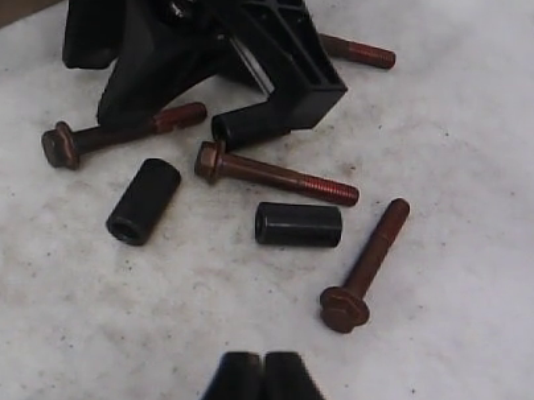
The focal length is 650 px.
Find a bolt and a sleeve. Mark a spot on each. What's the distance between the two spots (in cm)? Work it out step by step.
Bolt: at (364, 266), depth ≈ 26.9 cm
Sleeve: at (296, 222), depth ≈ 26.7 cm
Offset across the image ≈ 3.3 cm
Depth offset = 26.9 - 26.7 = 0.2 cm
Straight-line distance = √(offset across the image² + depth offset²) = √(3.3² + 0.2²) = 3.3 cm
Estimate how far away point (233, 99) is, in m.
0.313
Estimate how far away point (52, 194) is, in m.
0.266
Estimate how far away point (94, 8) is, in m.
0.257
